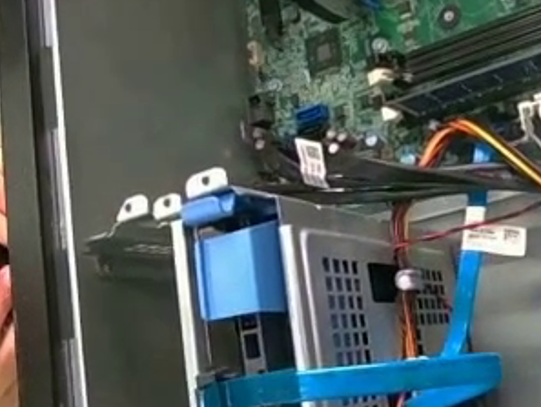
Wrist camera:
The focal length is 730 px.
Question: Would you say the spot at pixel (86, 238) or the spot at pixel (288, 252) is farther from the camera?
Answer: Of the spot at pixel (86, 238) and the spot at pixel (288, 252), the one farther from the camera is the spot at pixel (86, 238).

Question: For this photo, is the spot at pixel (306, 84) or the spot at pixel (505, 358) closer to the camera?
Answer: Of the spot at pixel (505, 358) and the spot at pixel (306, 84), the one nearer the lens is the spot at pixel (505, 358).

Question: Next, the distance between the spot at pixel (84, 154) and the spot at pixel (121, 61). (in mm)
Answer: As the crow flies, the spot at pixel (84, 154) to the spot at pixel (121, 61) is 56 mm.

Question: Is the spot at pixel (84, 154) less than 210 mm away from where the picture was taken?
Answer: no

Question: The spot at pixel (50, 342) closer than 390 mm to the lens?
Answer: yes

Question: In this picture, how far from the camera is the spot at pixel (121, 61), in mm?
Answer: Seen from the camera, the spot at pixel (121, 61) lies at a depth of 317 mm.

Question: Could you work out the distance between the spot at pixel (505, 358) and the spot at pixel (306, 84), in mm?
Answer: The straight-line distance between the spot at pixel (505, 358) and the spot at pixel (306, 84) is 177 mm.

